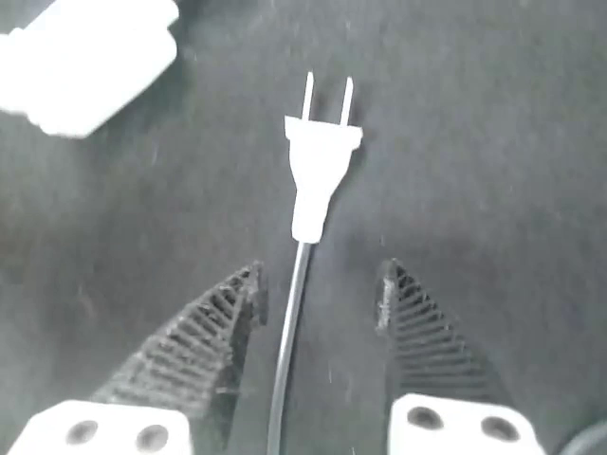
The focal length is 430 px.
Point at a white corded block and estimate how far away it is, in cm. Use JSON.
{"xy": [321, 147], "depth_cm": 13.7}
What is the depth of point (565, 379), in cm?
15.3
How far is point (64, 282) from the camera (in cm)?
16.7
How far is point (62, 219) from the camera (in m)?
0.16
